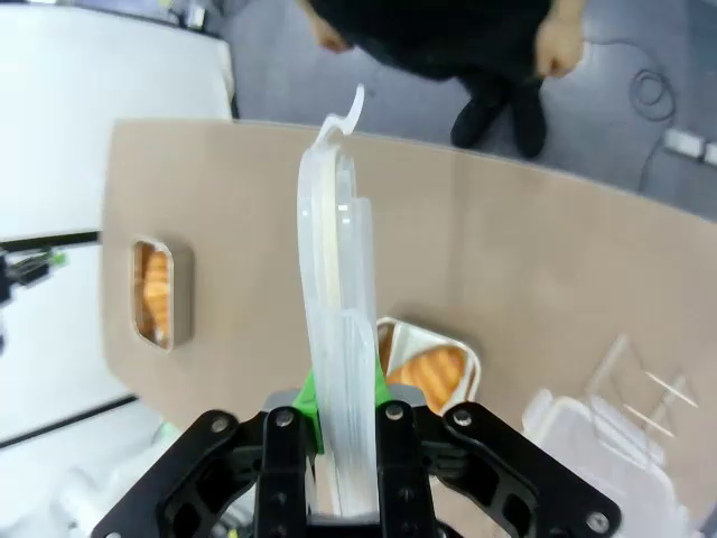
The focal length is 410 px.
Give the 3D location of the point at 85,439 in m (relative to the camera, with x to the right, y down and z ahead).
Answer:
(-1.285, 0.760, 1.468)

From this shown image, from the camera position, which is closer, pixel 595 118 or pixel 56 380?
pixel 595 118

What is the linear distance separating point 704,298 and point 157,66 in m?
1.853

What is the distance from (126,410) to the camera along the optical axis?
1662 mm

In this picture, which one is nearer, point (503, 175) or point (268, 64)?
point (503, 175)

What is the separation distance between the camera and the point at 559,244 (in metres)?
0.381

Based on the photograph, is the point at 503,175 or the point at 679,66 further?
the point at 679,66

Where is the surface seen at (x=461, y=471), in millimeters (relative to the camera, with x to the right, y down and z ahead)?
(26, 52, 98)

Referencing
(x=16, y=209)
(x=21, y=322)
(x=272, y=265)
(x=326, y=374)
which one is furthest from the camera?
(x=21, y=322)

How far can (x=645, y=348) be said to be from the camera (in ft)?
1.111

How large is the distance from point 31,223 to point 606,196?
1557 millimetres

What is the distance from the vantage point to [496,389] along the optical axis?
42.1 centimetres

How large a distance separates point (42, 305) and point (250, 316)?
3.931ft

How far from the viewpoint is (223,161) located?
62.3 cm

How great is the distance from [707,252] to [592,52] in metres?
1.100

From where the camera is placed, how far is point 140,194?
0.764 metres

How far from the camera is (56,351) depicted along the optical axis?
1.280 meters

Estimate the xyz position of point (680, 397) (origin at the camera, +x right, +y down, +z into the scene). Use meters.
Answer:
(0.329, 0.126, 0.317)

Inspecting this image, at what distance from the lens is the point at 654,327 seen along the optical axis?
0.333m

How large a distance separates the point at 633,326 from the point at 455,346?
0.642 ft

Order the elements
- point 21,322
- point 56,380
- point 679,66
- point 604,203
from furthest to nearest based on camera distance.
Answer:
point 56,380 → point 21,322 → point 679,66 → point 604,203

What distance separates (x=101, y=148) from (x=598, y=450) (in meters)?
1.667

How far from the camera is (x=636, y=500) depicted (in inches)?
13.24
